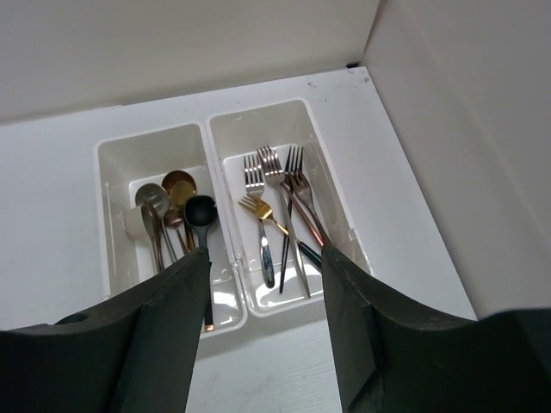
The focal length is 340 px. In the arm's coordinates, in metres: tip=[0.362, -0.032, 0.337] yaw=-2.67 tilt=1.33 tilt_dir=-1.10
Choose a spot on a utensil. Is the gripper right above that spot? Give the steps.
Utensil: at (253, 172)
Where the gripper would land: (271, 334)
Offset right in the picture: about -0.027 m
Offset up in the picture: about 0.227 m
Picture right, in the arm's axes = (cos(yaw), sin(yaw)) = (cos(-2.67), sin(-2.67)) = (-0.891, -0.454)
Picture up, in the arm's axes = (-sin(yaw), cos(yaw)) = (0.454, -0.891)
Move = offset right * picture right + offset up * picture up = -0.027 * (-0.891, -0.454) + 0.227 * (0.454, -0.891) = (0.127, -0.190) m
Target = tip + move = (0.362, -0.032) + (0.127, -0.190) = (0.489, -0.222) m
Length of the move = sqrt(0.127^2 + (-0.190)^2) = 0.229 m
Lined up (within 0.02 m)? 0.229 >= 0.02, so no
